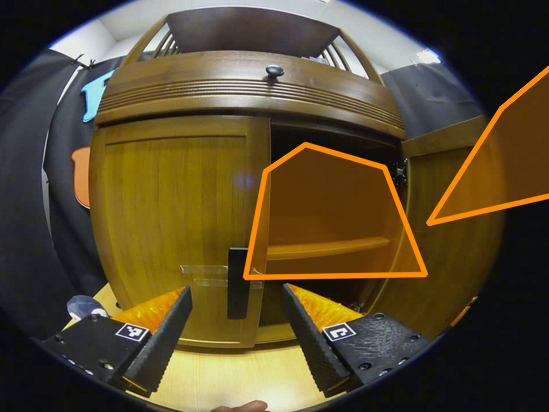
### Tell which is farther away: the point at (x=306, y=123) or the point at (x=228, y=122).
The point at (x=306, y=123) is more distant.

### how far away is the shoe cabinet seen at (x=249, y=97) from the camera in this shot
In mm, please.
The shoe cabinet seen at (x=249, y=97) sits about 215 mm away.

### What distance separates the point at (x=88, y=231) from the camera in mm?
Close to 469 mm.

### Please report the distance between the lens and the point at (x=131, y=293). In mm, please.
Depth: 207 mm.

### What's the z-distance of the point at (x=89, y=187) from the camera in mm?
Depth: 158 mm.

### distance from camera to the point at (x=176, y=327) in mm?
Its depth is about 85 mm.

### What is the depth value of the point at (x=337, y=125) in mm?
That's 263 mm.

